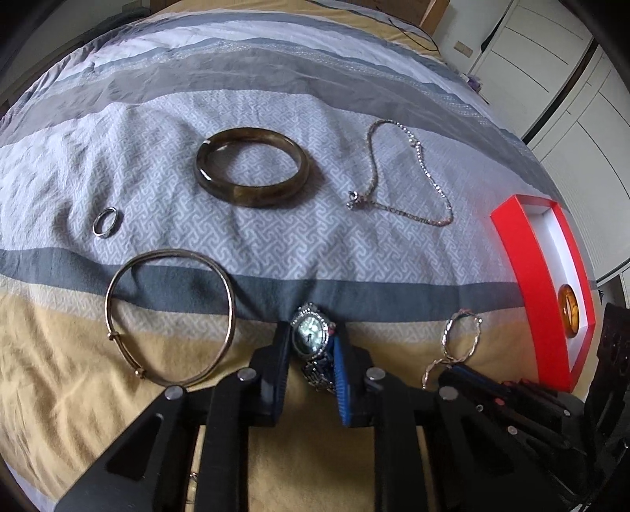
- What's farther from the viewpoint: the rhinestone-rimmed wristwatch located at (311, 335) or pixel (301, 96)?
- pixel (301, 96)
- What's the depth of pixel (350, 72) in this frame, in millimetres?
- 264 mm
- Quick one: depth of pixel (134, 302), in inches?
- 3.7 in
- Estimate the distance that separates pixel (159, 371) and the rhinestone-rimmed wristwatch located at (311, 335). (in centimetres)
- 7.3 cm
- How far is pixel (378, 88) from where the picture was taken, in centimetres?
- 25.2 cm
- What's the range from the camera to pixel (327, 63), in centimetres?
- 26.3 cm
